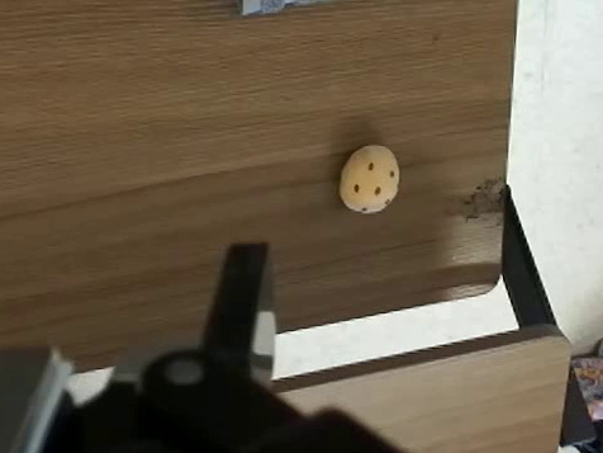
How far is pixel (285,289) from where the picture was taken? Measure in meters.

0.77 m

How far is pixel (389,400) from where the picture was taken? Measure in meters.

0.66 m

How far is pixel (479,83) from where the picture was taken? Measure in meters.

0.71 m

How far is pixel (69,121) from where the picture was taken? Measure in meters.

0.66 m

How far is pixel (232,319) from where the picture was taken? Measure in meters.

0.13 m

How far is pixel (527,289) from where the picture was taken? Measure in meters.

0.75 m

